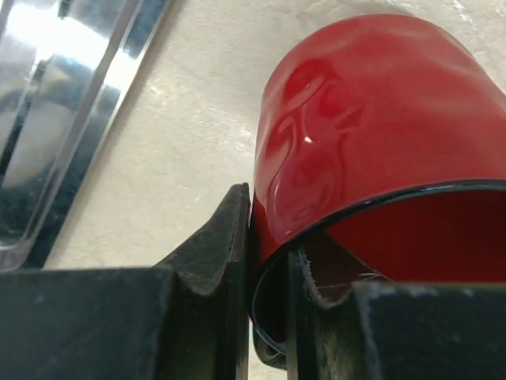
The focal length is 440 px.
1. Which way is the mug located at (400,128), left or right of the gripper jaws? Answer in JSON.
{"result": "right"}
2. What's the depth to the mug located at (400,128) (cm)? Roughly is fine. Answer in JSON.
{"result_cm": 11}
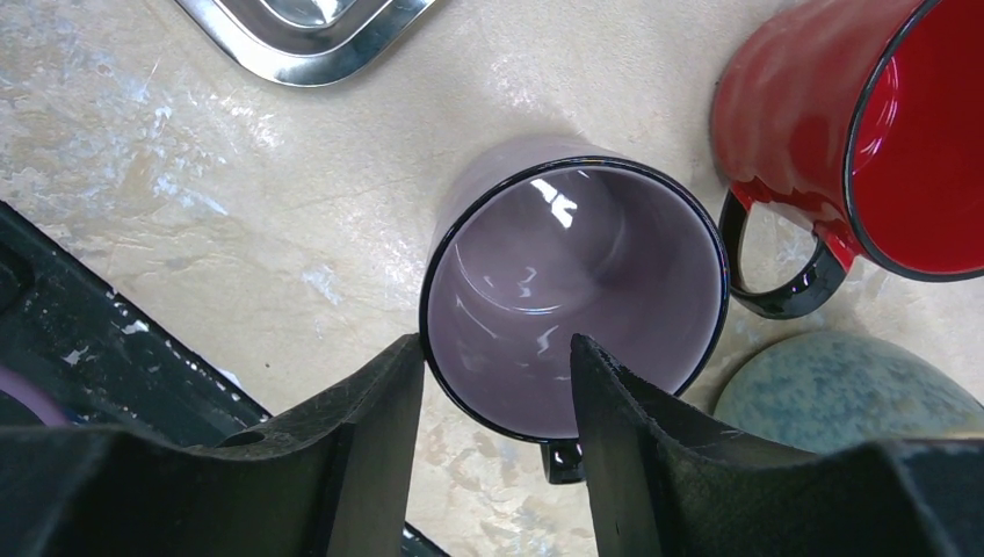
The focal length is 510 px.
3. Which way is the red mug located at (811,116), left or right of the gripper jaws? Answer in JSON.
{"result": "right"}
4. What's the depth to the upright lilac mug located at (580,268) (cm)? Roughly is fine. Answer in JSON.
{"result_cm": 22}
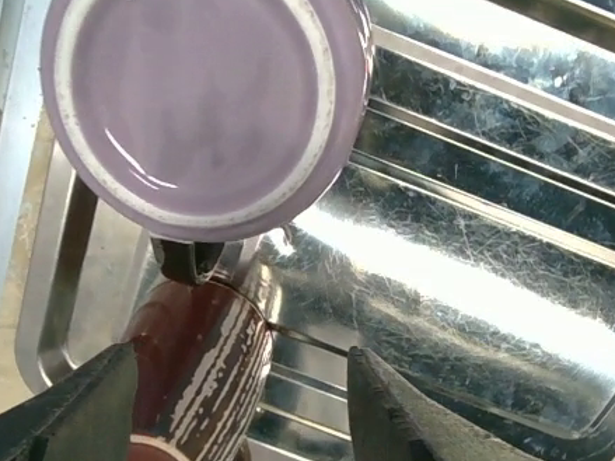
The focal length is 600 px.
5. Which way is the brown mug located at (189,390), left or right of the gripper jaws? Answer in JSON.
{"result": "left"}
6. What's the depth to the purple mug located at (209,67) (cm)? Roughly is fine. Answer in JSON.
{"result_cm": 15}
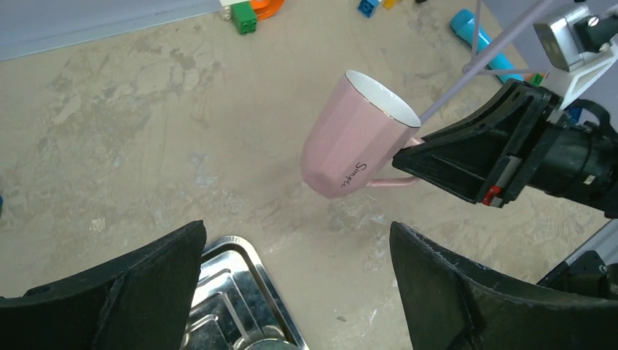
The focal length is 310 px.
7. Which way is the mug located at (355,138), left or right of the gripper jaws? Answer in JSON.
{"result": "right"}
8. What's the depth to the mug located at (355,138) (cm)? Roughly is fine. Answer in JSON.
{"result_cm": 27}
